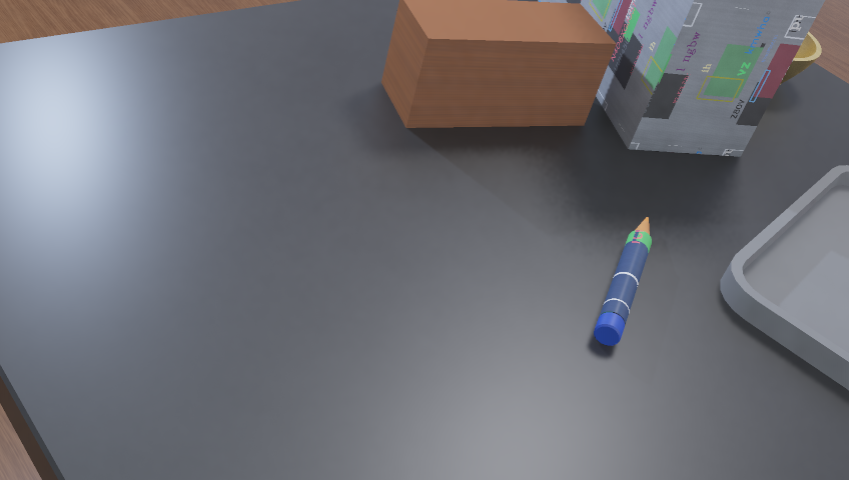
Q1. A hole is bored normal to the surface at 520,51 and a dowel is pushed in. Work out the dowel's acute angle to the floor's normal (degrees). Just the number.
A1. 90

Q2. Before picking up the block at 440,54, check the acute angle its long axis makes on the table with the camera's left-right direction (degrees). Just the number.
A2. 20

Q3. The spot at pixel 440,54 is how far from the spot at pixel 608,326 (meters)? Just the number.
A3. 0.230

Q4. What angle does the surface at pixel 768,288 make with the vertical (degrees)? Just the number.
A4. 90

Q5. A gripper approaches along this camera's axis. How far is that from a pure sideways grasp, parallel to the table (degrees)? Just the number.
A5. 39

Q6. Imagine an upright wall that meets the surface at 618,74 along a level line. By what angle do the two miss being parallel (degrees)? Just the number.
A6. 0

